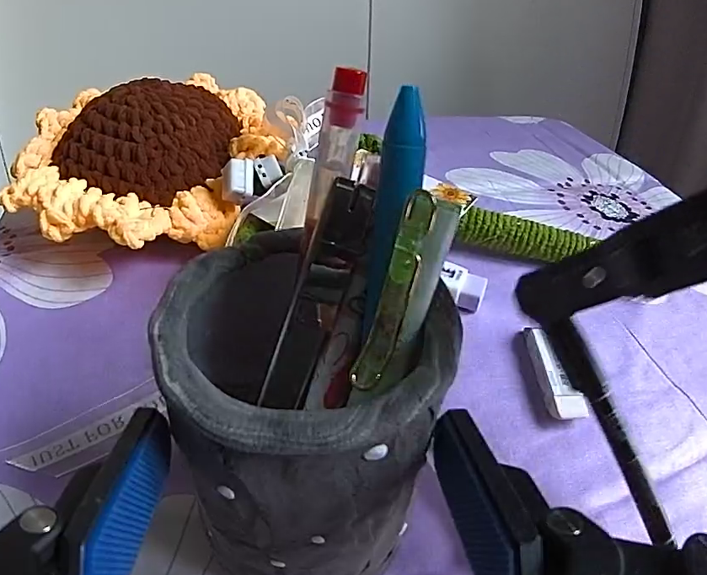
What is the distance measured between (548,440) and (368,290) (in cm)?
14.0

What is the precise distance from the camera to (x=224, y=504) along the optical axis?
0.355ft

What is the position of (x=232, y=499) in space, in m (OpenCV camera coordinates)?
(-0.026, 0.047, 0.105)

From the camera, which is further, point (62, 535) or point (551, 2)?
point (551, 2)

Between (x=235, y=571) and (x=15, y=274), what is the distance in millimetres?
246

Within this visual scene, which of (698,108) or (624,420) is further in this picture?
(698,108)

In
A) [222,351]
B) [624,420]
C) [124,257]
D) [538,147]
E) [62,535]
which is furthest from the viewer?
[538,147]

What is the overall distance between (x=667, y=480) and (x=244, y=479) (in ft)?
0.628

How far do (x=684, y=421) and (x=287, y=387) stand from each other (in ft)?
0.682

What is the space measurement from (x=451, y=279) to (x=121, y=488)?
21.6 centimetres

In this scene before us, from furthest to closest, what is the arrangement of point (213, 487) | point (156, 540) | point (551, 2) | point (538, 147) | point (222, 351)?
point (551, 2)
point (538, 147)
point (156, 540)
point (222, 351)
point (213, 487)

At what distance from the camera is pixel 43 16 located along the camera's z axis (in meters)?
0.490

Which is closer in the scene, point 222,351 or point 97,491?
point 97,491

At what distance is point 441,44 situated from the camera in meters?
0.697

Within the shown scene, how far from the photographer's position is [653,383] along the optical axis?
23.5cm

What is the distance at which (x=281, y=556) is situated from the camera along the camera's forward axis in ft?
0.389

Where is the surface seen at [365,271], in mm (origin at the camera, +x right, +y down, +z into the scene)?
(3, -4, 116)

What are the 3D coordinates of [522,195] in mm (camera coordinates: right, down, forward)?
(135, -73, 392)

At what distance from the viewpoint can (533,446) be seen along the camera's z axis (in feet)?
0.669

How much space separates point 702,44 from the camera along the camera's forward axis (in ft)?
2.292

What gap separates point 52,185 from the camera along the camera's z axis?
27.0 centimetres

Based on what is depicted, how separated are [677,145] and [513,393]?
0.864 metres

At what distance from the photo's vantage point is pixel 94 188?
0.923 feet
